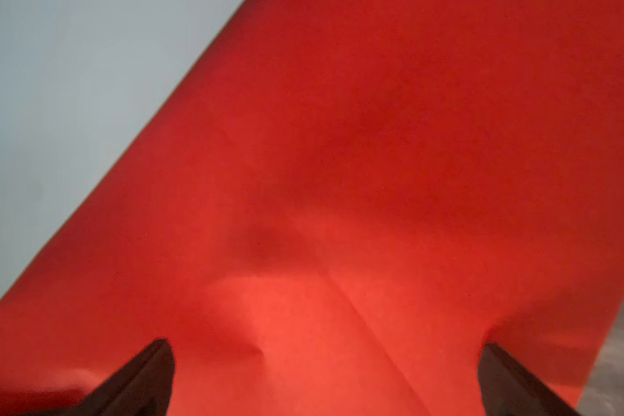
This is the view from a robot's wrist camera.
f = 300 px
Distance of the red paper near [389, 191] from the gripper fingertips? Approximately 2.1 inches
